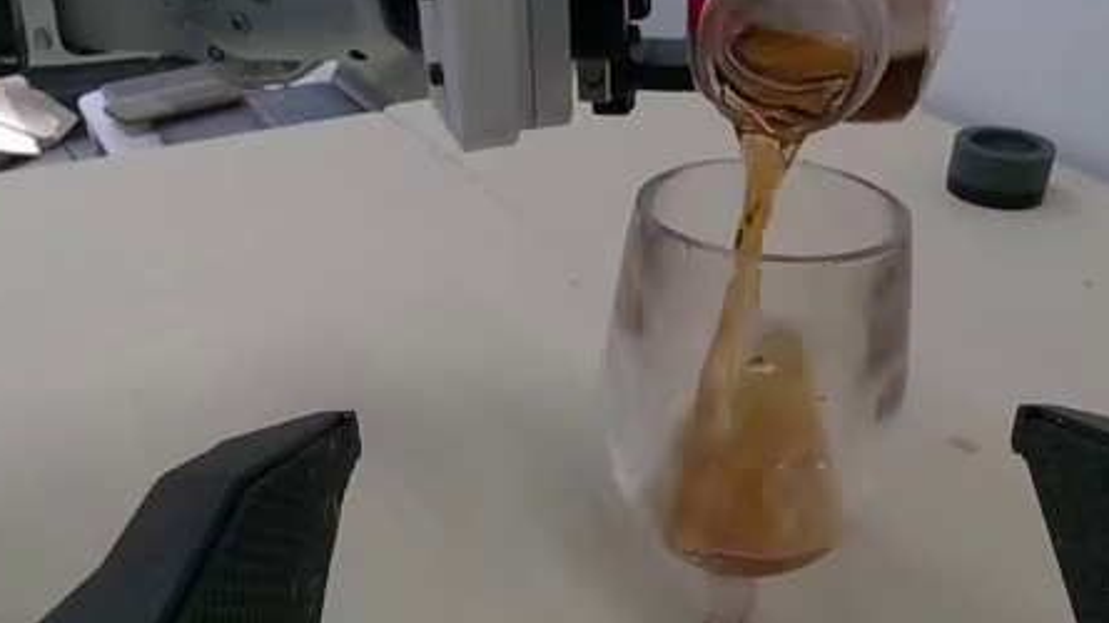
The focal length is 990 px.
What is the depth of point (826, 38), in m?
0.194
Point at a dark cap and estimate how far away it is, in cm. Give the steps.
Position in the image: (1003, 163)
Edges: (949, 157), (1047, 177)
Size in the image = √((1047 − 949)² + (177 − 157)²) = 100 px
Physical size ≈ 6.1 cm
Distance from the camera = focal length × physical size / size in the image = 990 × 6.1 / 100 = 60.4 cm
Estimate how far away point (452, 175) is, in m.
0.685
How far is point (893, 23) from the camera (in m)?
0.200
